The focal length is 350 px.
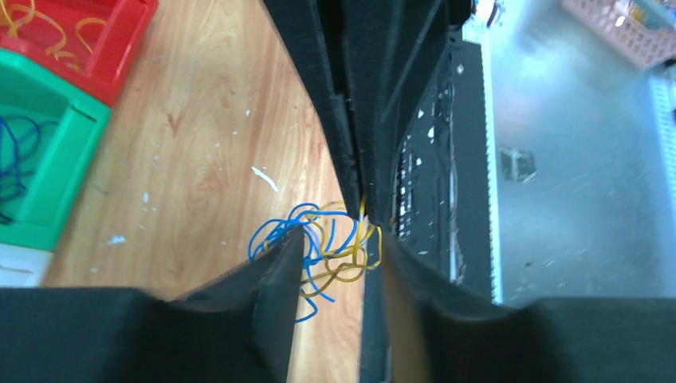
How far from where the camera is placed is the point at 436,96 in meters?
0.431

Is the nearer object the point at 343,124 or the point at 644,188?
the point at 343,124

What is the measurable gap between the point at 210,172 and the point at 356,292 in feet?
0.602

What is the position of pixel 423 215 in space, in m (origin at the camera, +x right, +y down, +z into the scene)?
(0.090, 0.023, 0.388)

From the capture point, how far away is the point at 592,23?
553 millimetres

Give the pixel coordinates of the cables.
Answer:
(320, 240)

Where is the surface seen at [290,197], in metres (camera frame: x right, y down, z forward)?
(-0.054, 0.002, 0.346)

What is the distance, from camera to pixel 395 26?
3.34 inches

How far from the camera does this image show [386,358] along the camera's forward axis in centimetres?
10.0

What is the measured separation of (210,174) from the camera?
0.327m

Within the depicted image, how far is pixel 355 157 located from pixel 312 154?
0.258 meters

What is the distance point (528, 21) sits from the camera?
0.524m

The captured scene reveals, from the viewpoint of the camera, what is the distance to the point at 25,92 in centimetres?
25.6

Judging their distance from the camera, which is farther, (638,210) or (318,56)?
(638,210)

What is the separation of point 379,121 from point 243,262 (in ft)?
0.829

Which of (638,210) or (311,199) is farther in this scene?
(638,210)

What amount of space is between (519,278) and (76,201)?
45.8cm

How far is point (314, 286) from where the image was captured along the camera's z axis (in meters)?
0.329
